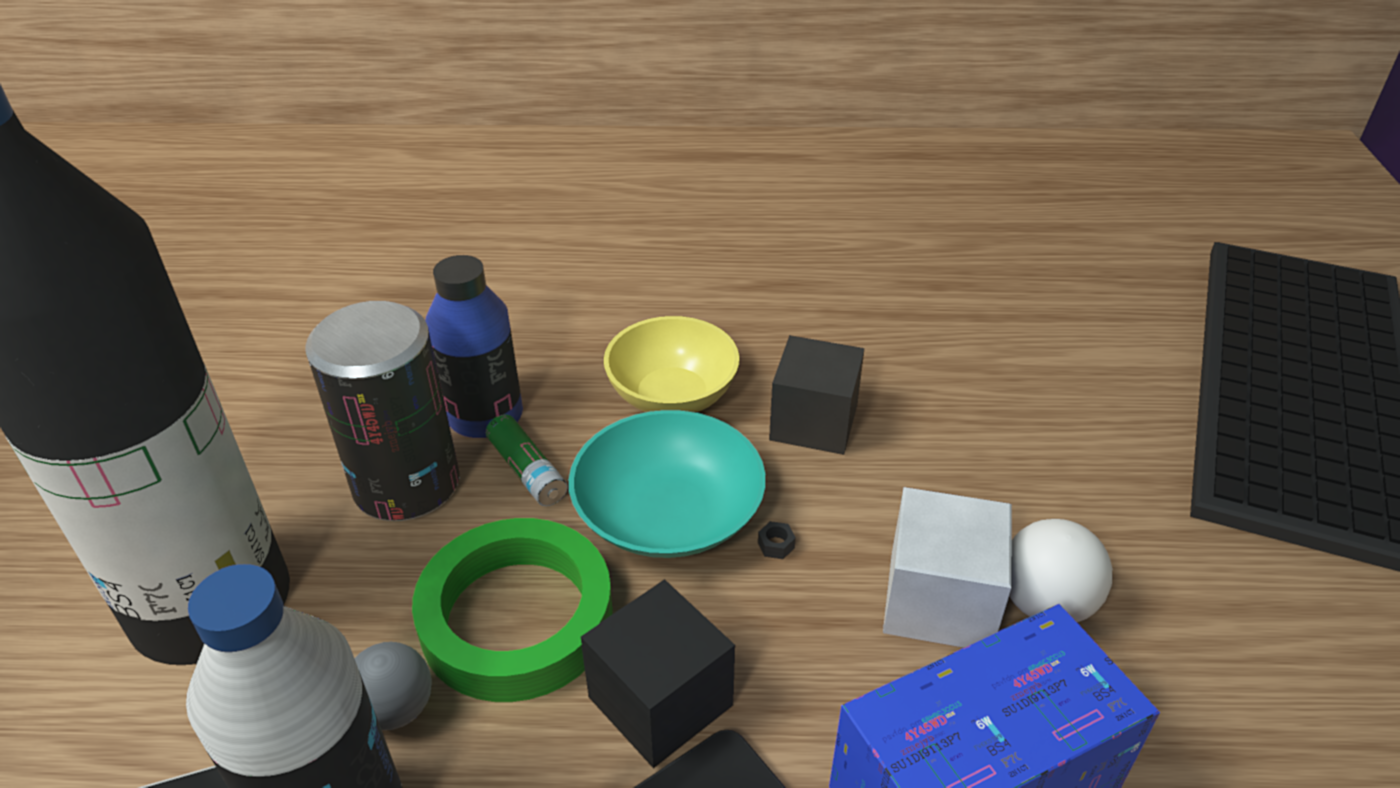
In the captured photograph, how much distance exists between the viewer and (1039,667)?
48.4cm

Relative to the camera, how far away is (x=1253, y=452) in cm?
66.4

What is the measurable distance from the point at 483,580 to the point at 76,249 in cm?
27.9

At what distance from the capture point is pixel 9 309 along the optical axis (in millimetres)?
416

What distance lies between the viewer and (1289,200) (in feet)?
3.001

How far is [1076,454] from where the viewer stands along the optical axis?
68.8 cm

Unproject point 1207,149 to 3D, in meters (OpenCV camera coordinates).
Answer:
(0.465, -0.224, 0.980)

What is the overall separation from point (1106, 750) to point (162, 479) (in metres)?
0.440

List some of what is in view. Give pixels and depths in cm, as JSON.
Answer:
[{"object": "bottle", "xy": [279, 692], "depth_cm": 39.9}]

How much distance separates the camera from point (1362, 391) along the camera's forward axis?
707mm

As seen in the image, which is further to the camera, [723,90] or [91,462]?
[723,90]

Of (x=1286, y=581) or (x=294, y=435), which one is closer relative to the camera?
(x=1286, y=581)

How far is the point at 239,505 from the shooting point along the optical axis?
543mm

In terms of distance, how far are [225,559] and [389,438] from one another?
0.105 m

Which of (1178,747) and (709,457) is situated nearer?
(1178,747)

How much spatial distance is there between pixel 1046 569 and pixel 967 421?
0.171 metres

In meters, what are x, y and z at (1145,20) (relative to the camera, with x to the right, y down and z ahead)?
(0.391, -0.328, 0.941)

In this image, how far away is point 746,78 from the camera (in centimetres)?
98.4
